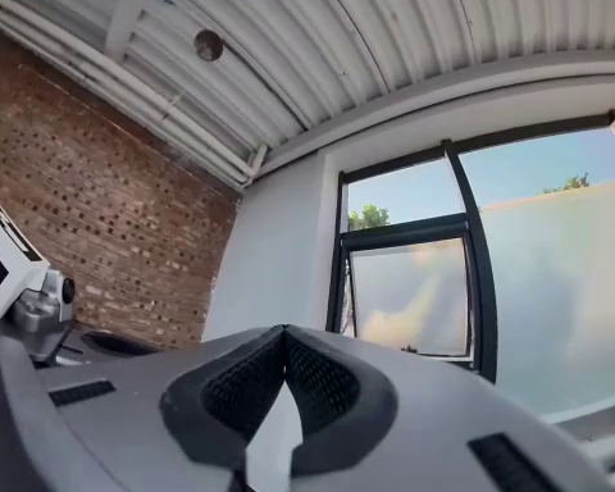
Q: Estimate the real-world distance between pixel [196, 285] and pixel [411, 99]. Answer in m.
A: About 2.32 m, straight-line.
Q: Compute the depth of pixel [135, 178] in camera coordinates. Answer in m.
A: It's roughly 1.20 m from the lens.
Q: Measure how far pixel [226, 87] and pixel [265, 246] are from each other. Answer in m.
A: Estimated: 1.44 m.
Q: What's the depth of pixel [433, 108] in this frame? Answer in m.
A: Estimated at 1.06 m.
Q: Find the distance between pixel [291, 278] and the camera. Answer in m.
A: About 1.28 m from the camera.
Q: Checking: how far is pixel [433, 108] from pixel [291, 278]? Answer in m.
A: Approximately 1.55 m.
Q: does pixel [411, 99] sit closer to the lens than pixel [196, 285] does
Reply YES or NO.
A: YES
